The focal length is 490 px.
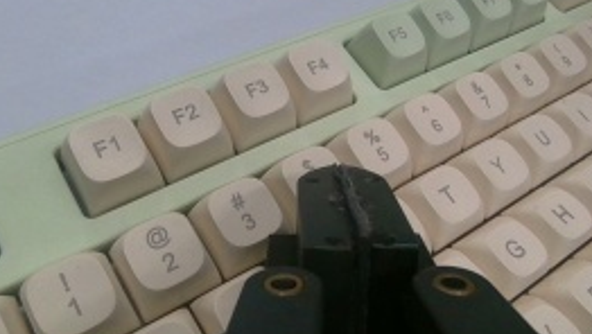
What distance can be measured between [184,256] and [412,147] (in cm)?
6.4

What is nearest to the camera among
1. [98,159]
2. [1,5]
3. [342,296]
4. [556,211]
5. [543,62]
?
[342,296]

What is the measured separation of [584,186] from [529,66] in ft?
0.128

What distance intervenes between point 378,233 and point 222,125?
0.169ft

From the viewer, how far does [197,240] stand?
0.321 feet

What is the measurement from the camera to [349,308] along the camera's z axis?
0.074 meters

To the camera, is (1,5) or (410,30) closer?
(410,30)

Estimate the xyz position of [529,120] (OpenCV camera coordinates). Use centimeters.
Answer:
(6.5, -1.3, 13.8)

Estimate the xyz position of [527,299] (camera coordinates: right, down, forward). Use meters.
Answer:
(0.053, 0.030, 0.111)

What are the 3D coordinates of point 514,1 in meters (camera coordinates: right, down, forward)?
(0.070, -0.053, 0.163)

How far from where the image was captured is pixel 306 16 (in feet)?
0.662

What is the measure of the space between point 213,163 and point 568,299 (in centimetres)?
8.7

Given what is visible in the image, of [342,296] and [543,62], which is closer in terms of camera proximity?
[342,296]

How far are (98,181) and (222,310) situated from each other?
37 millimetres

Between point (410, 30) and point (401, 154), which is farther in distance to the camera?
point (410, 30)

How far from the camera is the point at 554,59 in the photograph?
0.150 meters

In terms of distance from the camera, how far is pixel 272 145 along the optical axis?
0.122 meters

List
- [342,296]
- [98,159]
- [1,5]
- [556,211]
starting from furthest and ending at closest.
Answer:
[1,5], [556,211], [98,159], [342,296]

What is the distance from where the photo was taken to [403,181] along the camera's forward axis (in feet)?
0.400

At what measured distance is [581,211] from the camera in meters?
0.123

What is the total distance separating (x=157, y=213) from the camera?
4.19 inches

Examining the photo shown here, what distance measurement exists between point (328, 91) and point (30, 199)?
0.074 m

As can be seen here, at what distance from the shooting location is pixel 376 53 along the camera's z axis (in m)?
0.139
